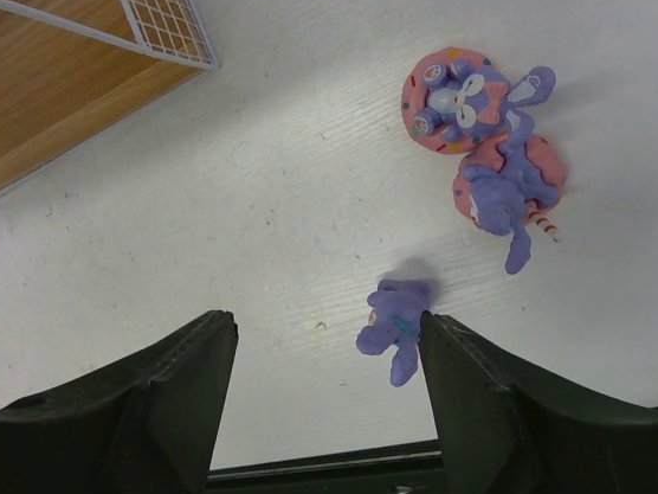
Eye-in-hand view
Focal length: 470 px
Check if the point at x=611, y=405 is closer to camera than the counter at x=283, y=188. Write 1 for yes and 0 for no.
1
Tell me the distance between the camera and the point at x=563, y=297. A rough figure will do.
around 298 millimetres
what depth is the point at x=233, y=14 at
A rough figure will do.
around 320 millimetres
